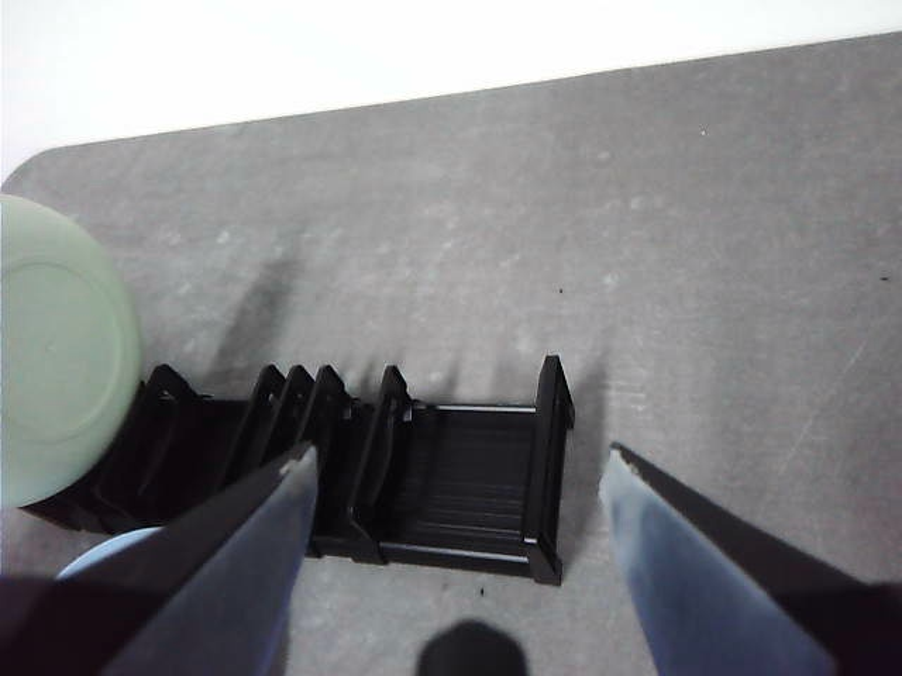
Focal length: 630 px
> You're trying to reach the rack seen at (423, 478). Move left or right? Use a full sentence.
For alignment with the rack seen at (423, 478), the direction of travel is left.
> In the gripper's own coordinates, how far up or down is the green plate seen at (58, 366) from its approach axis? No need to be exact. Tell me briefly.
It's 8 centimeters down.
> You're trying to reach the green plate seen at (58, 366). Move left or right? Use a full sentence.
For alignment with the green plate seen at (58, 366), the direction of travel is left.
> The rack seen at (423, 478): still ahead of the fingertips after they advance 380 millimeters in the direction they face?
No.
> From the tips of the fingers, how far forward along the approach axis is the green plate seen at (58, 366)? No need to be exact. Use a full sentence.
Counting only the direction the gripper points, the green plate seen at (58, 366) is ahead of the jaw tips by 23 centimeters.
